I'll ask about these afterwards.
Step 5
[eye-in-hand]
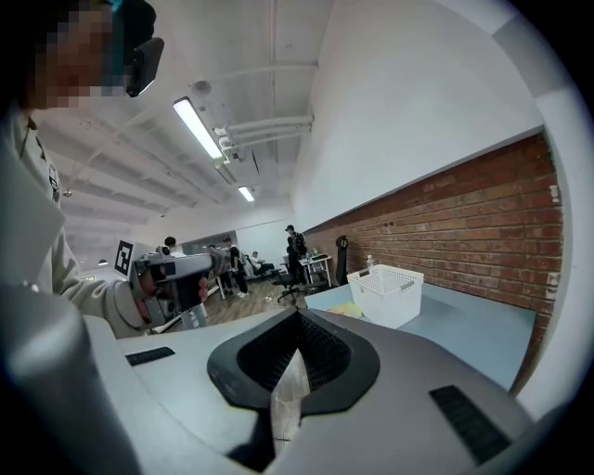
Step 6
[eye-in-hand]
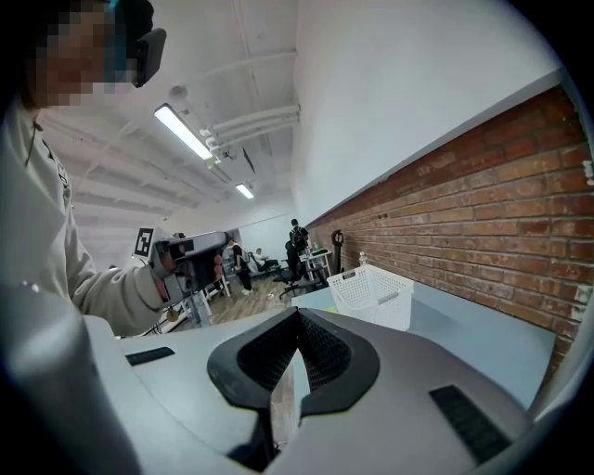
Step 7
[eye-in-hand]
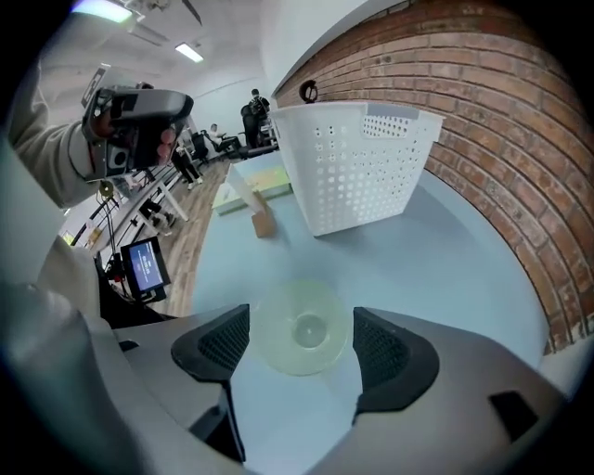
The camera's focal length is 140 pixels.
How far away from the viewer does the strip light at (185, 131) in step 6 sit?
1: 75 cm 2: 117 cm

2: 117 cm

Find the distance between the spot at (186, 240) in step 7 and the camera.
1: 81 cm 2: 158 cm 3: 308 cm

2: 158 cm

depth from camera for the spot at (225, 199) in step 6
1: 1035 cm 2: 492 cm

2: 492 cm

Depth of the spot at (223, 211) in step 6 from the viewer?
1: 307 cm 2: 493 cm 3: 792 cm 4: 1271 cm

2: 493 cm

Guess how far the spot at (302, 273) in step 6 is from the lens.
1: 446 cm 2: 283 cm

2: 283 cm

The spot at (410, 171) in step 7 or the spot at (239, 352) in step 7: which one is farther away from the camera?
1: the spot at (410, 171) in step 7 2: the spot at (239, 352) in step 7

1: the spot at (410, 171) in step 7

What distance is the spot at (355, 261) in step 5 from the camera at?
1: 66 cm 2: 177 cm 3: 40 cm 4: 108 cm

2: 177 cm

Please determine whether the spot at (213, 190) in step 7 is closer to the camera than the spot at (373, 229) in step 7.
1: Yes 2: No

2: No

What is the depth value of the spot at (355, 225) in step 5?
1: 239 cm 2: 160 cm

2: 160 cm

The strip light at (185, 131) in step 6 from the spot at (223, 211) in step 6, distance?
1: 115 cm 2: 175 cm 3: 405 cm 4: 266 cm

3: 405 cm

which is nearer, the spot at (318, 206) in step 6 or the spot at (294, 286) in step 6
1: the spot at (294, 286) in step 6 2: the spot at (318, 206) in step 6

2: the spot at (318, 206) in step 6

